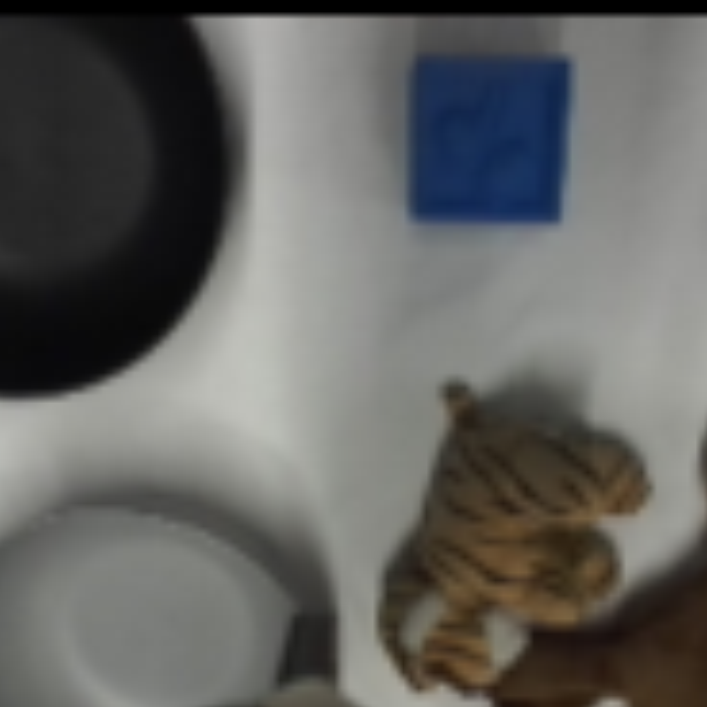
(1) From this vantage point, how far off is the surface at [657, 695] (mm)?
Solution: 399mm
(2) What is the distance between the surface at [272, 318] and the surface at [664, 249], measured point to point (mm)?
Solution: 172mm
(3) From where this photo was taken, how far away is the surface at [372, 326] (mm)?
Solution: 418mm
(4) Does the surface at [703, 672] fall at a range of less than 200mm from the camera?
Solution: no
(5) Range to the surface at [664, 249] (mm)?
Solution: 407mm
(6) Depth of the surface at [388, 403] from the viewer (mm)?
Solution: 425mm
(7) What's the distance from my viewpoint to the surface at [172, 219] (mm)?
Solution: 405mm
